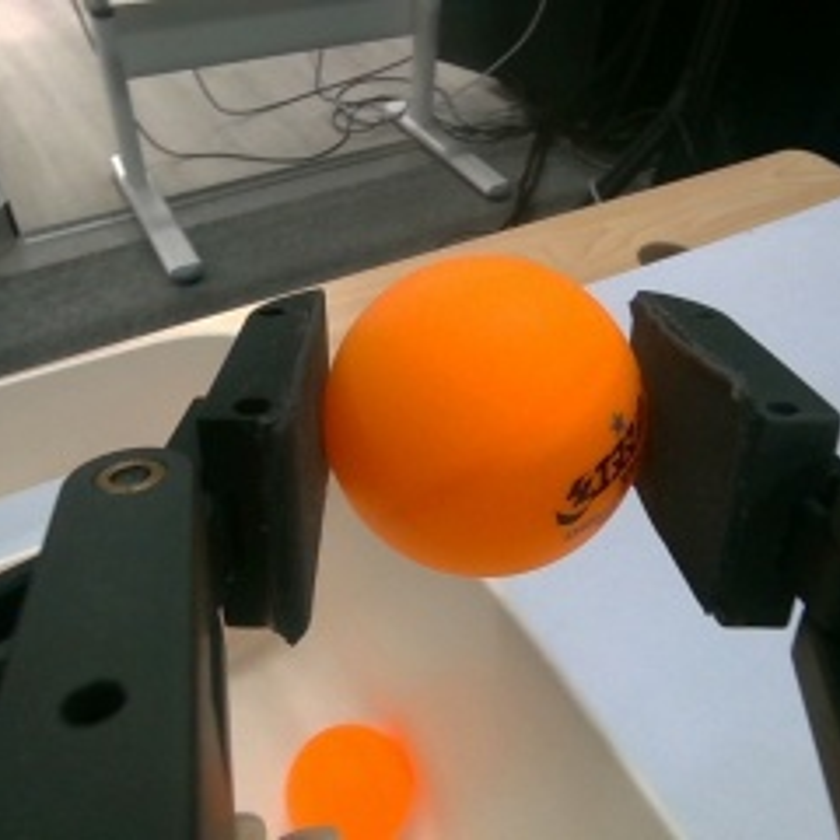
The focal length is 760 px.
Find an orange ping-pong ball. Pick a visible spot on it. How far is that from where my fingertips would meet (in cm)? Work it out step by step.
Where the fingertips would meet: at (463, 387), depth ≈ 10.8 cm
Orange ping-pong ball: at (351, 778), depth ≈ 24.5 cm
Ahead = object depth − fingertip depth = 24.5 − 10.8 = 13.7 cm
Right of the fingertips ≈ -3.0 cm
Down from the fingertips ≈ 12.1 cm
Straight-line distance = √(ahead² + right² + down²) = √(13.7² + (-3.0)² + 12.1²) = 18.5 cm
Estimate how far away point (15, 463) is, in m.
0.20
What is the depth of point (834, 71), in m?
1.40
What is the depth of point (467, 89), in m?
2.36
